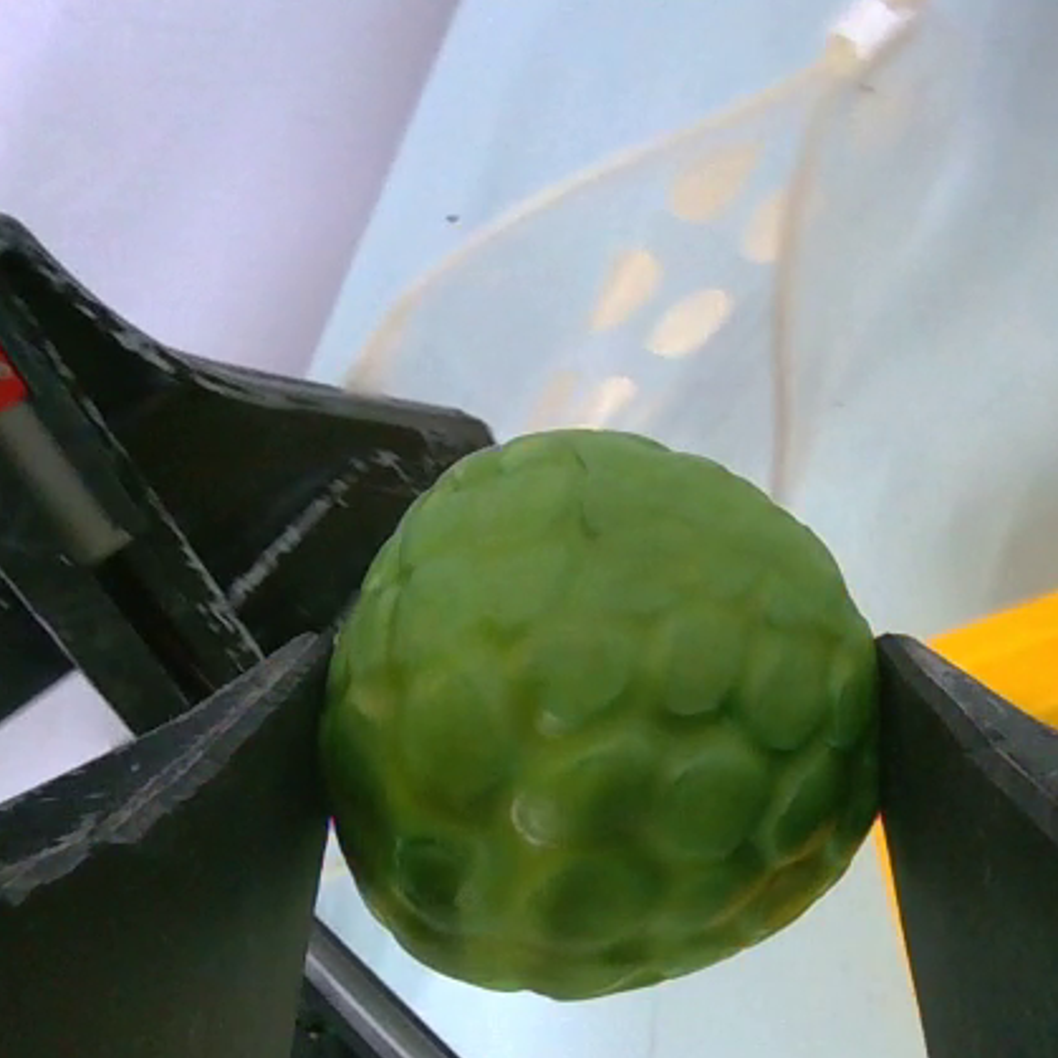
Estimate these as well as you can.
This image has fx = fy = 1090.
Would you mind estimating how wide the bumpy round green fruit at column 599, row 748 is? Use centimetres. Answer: 6.3
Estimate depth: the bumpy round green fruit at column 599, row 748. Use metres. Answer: 0.110
